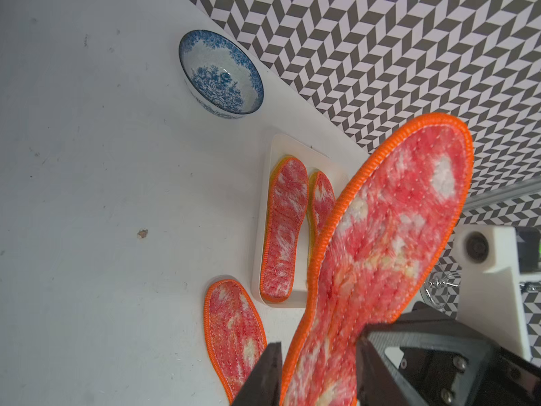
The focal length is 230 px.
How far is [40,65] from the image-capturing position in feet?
1.041

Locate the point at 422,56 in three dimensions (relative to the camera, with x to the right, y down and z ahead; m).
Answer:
(0.301, -0.272, 0.420)

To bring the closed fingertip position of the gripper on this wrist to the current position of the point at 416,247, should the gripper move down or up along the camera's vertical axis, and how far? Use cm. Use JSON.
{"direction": "up", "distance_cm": 3.0}

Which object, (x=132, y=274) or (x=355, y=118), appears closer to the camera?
(x=132, y=274)

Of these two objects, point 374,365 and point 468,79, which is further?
point 468,79

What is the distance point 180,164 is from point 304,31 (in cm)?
32.2

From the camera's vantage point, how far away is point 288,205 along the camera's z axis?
415mm

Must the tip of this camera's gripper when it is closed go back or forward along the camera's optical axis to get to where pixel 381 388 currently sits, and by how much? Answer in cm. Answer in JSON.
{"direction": "back", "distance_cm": 3.3}

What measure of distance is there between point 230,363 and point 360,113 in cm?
55.5

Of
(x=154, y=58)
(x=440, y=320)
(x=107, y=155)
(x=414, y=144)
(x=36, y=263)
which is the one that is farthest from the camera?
(x=154, y=58)

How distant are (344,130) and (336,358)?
22.86 inches

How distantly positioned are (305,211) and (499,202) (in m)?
0.725

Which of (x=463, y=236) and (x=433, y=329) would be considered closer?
(x=433, y=329)

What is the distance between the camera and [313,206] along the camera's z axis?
446mm

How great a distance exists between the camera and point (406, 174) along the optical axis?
0.116 meters

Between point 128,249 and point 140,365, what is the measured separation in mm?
125

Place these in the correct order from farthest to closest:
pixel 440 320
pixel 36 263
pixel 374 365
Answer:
pixel 36 263 → pixel 440 320 → pixel 374 365

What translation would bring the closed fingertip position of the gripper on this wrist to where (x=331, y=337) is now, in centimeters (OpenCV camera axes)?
(2.0, 1.6, 2.9)

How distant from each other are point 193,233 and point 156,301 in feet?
0.296

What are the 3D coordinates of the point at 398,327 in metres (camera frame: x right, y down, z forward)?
(0.079, 0.072, 0.128)

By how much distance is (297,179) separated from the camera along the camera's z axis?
1.456ft

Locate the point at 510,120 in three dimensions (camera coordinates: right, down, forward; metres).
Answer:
(0.581, -0.191, 0.478)

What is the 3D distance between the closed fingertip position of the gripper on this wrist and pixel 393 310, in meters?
0.071

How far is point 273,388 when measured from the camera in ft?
0.226

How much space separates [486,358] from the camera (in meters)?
0.115

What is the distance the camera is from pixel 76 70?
1.097 feet

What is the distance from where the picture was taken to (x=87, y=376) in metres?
0.254
